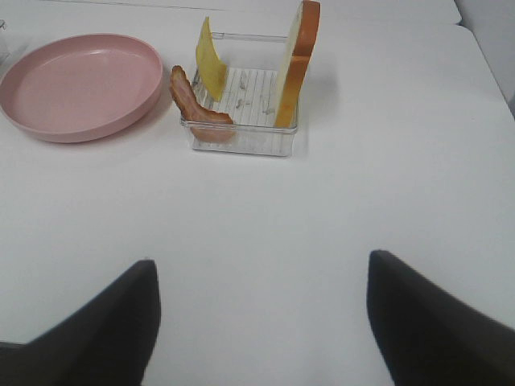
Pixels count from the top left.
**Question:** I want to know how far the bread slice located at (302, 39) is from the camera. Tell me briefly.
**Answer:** Maybe 0.412 m.

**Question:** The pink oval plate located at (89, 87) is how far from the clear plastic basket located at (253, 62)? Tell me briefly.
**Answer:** About 0.226 m, straight-line.

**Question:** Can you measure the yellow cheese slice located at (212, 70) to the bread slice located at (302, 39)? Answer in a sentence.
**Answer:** The distance is about 0.158 m.

